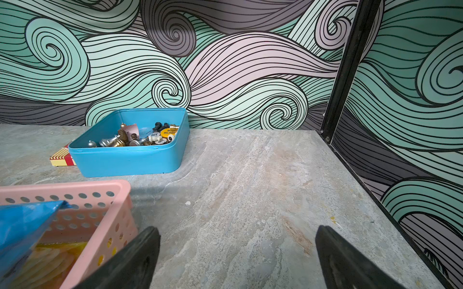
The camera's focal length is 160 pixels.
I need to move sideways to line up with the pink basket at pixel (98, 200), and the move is 162 mm left.
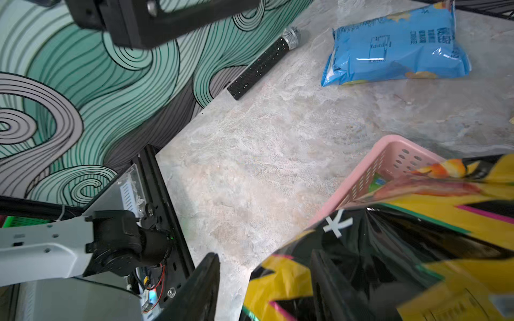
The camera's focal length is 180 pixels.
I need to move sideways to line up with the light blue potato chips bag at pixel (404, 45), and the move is 223 mm right.
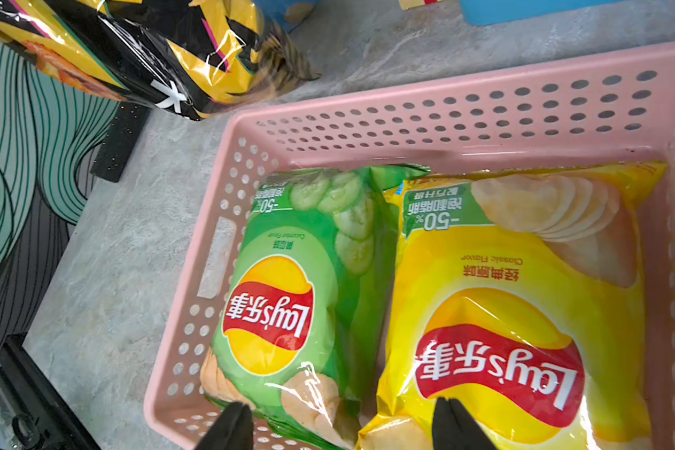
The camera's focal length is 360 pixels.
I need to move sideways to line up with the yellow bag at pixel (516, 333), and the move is 89 mm right.
